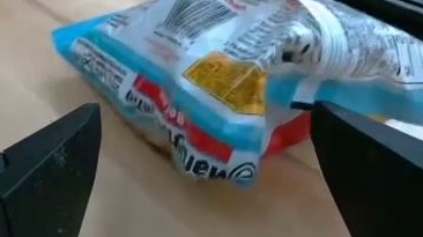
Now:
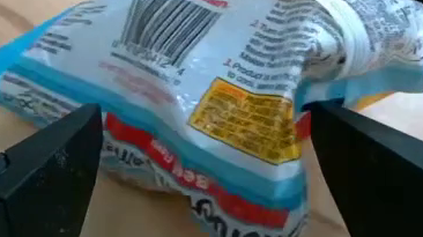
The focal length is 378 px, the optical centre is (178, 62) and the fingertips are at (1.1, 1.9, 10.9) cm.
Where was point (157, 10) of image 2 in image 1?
[193, 3]
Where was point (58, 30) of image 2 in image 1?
[122, 13]
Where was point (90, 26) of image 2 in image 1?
[146, 10]
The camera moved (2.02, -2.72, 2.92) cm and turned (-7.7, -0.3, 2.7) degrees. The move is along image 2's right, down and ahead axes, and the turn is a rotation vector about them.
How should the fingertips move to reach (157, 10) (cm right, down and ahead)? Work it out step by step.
In image 1: (193, 3)
Lens distortion: small
Corrected for the turn = (193, 3) rotated by (7.7, 0.3, -2.7) degrees = (191, -51)
Shift in y = -51 − 10 = -61 px
Pixels from centre = -51 − 62 = -113 px
Depth = (focal length × move down − pixels from centre × move ahead) ÷ shift = (378 × (-2.72) − (-113) × 2.92) ÷ (-61) = (-1028.16 − (-329.96)) ÷ (-61) = -698.2 ÷ (-61) = 11.4 cm
Right of the camera = (x − centre x) × depth ÷ focal length = (157 − 178) × 11.4 ÷ 378 = -0.6 cm
Down from the camera = (y − centre y) × depth ÷ focal length = (10 − 62) × 11.4 ÷ 378 = -1.6 cm
From the fingertips = (right, down, depth) − fingertips = (-0.6, -1.6, 11.4) − (1.1, 1.9, 10.9) = (-1.7, -3.5, 0.5) cm
Would the fingertips close on that exact spot? no
